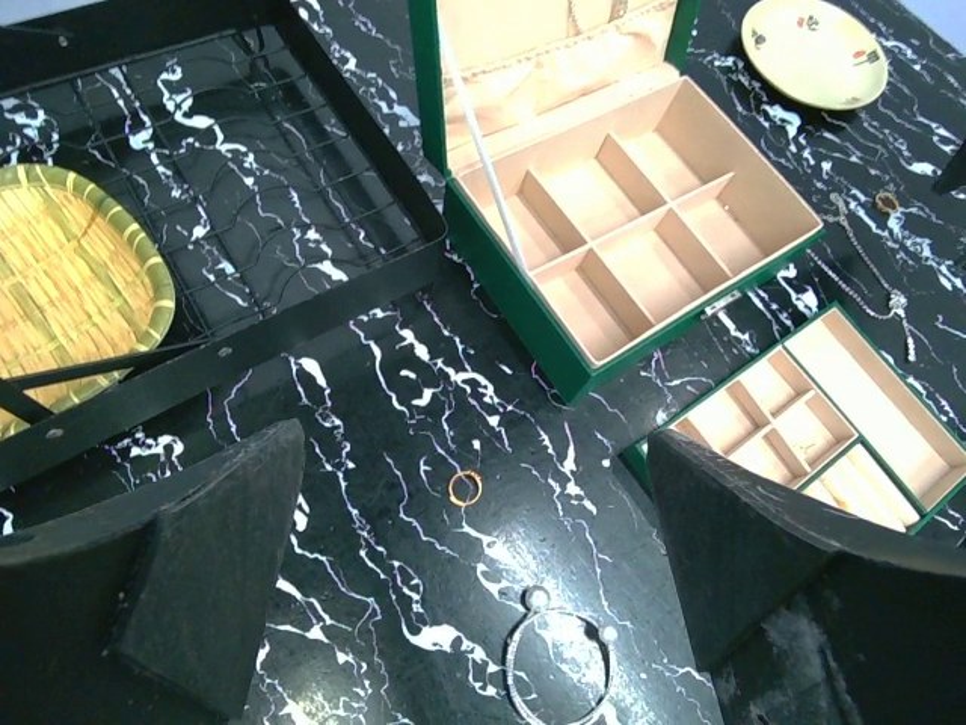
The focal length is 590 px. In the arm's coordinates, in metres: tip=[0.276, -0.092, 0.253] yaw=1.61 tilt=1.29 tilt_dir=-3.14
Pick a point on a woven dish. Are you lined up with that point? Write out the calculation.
Woven dish: pixel (85, 280)
Going straight down, the gripper lands at: (433, 557)
Offset right in the image ≈ -0.229 m
Offset up in the image ≈ 0.156 m
Image right, in the arm's axes = (cos(yaw), sin(yaw)) = (cos(1.61), sin(1.61)) = (-0.039, 0.999)
Image up, in the arm's axes = (-sin(yaw), cos(yaw)) = (-0.999, -0.039)
Move = offset right · image right + offset up · image up = -0.229 · (-0.039, 0.999) + 0.156 · (-0.999, -0.039) = (-0.147, -0.235) m
New position = tip + move = (0.276, -0.092) + (-0.147, -0.235) = (0.129, -0.327) m
Distance to move = √((-0.147)² + (-0.235)²) = 0.277 m
Lined up (within 0.02 m)? 0.277 ≥ 0.02, so no
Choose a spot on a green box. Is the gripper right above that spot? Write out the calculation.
Green box: pixel (669, 218)
Going straight down, the gripper lands at: (433, 557)
Offset right in the image ≈ 0.171 m
Offset up in the image ≈ 0.253 m
Image right, in the arm's axes = (cos(yaw), sin(yaw)) = (cos(1.61), sin(1.61)) = (-0.039, 0.999)
Image up, in the arm's axes = (-sin(yaw), cos(yaw)) = (-0.999, -0.039)
Move = offset right · image right + offset up · image up = 0.171 · (-0.039, 0.999) + 0.253 · (-0.999, -0.039) = (-0.259, 0.161) m
New position = tip + move = (0.276, -0.092) + (-0.259, 0.161) = (0.017, 0.069) m
Distance to move = √((-0.259)² + 0.161²) = 0.305 m
Lined up (within 0.02 m)? 0.305 ≥ 0.02, so no
